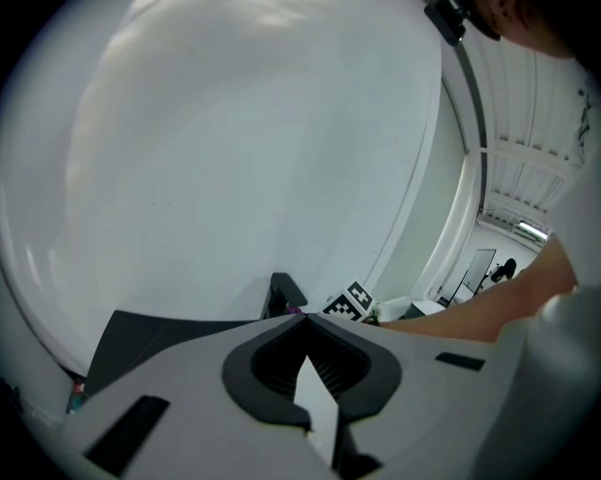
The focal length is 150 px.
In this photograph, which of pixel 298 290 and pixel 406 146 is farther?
pixel 406 146

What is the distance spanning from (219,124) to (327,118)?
0.216 m

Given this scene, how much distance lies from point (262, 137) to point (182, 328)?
47.7 cm

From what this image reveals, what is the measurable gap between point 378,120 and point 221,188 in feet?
1.414

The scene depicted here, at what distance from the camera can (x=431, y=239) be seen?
1.248 metres

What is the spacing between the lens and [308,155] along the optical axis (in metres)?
0.282

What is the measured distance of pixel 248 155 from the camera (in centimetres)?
23.9

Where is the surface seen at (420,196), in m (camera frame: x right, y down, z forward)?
(0.836, -0.309, 0.832)

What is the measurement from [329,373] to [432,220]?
157.5 centimetres

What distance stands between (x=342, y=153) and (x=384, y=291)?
1174 mm

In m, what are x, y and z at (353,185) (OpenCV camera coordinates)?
(0.137, -0.144, 0.356)

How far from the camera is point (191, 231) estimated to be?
0.245 metres

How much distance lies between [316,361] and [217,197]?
281 mm

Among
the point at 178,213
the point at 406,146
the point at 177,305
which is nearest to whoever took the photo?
the point at 178,213

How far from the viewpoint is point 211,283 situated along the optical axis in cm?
30.0

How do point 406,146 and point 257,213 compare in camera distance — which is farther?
point 406,146

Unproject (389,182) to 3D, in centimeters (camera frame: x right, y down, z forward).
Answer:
(28.3, -18.7, 40.9)

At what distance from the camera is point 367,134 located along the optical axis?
31.3 centimetres

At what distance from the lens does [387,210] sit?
0.454 m

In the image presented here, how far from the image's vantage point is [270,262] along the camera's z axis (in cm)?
34.4

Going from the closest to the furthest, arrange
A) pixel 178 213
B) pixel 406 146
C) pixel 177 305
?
1. pixel 178 213
2. pixel 177 305
3. pixel 406 146

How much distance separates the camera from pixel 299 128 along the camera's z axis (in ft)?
0.826

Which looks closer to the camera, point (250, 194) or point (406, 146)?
point (250, 194)
